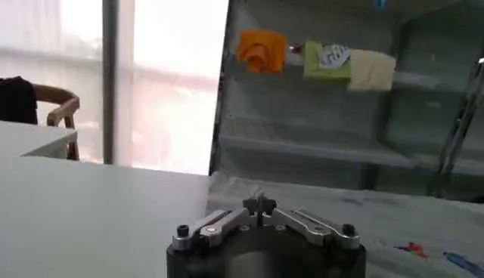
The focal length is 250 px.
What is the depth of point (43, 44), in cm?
148.9
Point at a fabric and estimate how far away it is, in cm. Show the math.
Pixel: (372, 63)
Edges: (370, 90), (374, 51)
Size in the image = sqrt((374 - 370)^2 + (90 - 51)^2) = 39 px
Actual size ≈ 15.6 cm
Distance from the camera = focal length * actual size / size in the image = 250 * 15.6 / 39 = 100.0 cm
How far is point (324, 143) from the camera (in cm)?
116.1
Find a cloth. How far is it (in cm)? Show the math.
Pixel: (261, 51)
Edges: (237, 51), (284, 51)
Size in the image = 284 - 237 = 47 px
Actual size ≈ 18.0 cm
Distance from the camera = focal length * actual size / size in the image = 250 * 18.0 / 47 = 95.7 cm
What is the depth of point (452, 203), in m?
0.552
